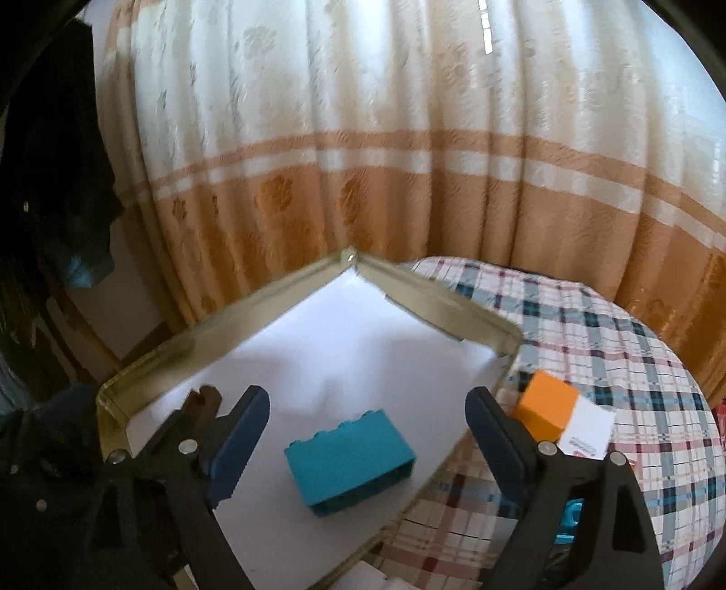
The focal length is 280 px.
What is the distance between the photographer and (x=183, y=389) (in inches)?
7.73

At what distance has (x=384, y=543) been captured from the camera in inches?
4.86

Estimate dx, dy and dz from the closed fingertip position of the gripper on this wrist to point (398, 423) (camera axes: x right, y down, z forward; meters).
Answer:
(0.021, 0.041, 0.055)

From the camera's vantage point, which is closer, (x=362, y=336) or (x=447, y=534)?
(x=447, y=534)

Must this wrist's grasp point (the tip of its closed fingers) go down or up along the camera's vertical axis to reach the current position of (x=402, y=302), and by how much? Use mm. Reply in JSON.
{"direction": "up", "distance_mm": 47}

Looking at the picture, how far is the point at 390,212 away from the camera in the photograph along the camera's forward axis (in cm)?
47.3

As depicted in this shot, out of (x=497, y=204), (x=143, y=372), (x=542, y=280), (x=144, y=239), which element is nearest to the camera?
(x=143, y=372)

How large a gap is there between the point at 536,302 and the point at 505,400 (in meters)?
0.145

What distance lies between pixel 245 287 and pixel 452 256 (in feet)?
1.760

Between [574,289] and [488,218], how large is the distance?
0.160 metres

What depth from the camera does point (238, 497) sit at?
13.5cm

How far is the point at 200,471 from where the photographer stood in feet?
0.195

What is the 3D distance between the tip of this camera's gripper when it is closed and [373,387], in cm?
8.2

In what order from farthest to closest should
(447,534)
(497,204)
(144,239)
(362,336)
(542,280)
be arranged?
1. (144,239)
2. (497,204)
3. (542,280)
4. (362,336)
5. (447,534)

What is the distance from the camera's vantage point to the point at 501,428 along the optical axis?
7.9 centimetres

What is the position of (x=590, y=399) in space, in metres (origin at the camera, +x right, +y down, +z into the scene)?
(0.198, 0.076, 0.179)

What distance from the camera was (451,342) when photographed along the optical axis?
0.790 ft

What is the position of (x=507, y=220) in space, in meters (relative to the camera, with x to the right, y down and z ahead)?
(0.201, -0.132, 0.347)

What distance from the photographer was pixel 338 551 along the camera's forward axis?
11.3cm

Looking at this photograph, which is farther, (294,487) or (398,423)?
(398,423)

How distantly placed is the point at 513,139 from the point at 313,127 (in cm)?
29.8

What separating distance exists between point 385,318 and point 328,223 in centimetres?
26.5

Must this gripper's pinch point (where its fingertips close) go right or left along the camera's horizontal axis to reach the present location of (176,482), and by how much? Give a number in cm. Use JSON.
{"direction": "left", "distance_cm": 5.2}

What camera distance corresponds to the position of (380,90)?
361 mm

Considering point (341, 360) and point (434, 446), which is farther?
point (341, 360)

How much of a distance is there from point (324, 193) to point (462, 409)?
1.260 feet

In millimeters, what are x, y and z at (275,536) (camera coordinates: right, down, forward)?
(-54, 132, 118)
